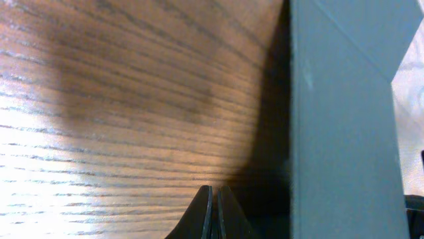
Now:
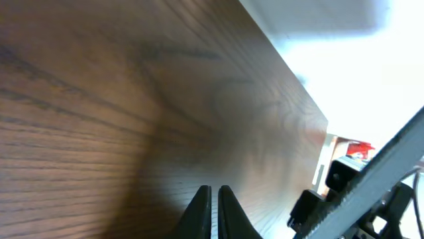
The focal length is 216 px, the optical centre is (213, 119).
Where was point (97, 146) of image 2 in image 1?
[229, 81]
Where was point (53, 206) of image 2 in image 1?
[186, 139]
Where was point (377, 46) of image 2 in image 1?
out of view
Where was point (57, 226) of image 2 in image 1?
[187, 161]
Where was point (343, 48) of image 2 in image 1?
out of view
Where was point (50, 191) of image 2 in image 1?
[184, 122]
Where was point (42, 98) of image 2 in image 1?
[188, 13]
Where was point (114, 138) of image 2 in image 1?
[245, 75]
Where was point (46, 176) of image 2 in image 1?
[183, 105]
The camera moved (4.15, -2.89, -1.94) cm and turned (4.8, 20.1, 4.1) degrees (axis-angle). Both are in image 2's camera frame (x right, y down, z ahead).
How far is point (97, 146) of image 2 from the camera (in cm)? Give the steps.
Match in image 1: (229, 81)
Lens distortion: small
With the camera's turn undone = (229, 81) rotated by (-4.8, -20.1, -4.1) degrees = (150, 100)
Disparity in x = 150 - 97 = 53 px
Pixels from centre = 150 - 213 = -63 px
Depth = (focal length * move right - pixels from centre * move ahead) / disparity = (216 * 4.15 - (-63) * (-1.94)) / 53 = (896.4 - 122.22) / 53 = 774.18 / 53 = 14.6 cm
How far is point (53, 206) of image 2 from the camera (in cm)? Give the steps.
Match in image 1: (186, 139)
Lens distortion: small
With the camera's turn undone = (186, 139) rotated by (-4.8, -20.1, -4.1) degrees = (103, 166)
Disparity in x = 103 - 53 = 50 px
Pixels from centre = 103 - 213 = -110 px
Depth = (focal length * move right - pixels from centre * move ahead) / disparity = (216 * 4.15 - (-110) * (-1.94)) / 50 = (896.4 - 213.4) / 50 = 683 / 50 = 13.7 cm
